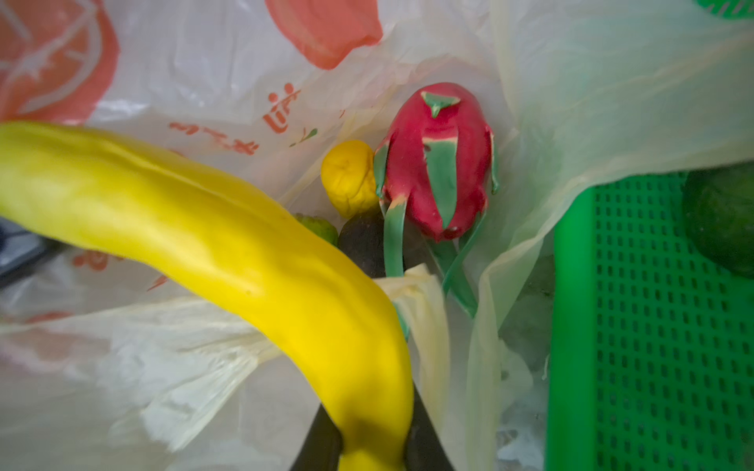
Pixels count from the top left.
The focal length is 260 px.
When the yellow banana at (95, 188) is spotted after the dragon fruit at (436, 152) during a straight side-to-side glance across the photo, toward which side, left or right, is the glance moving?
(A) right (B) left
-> B
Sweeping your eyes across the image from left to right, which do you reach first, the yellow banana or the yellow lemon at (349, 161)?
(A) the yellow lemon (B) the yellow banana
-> B
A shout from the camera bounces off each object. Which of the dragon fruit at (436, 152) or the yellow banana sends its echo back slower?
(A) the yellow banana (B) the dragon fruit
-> B
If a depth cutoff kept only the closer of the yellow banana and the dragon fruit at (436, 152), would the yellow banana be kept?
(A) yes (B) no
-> A
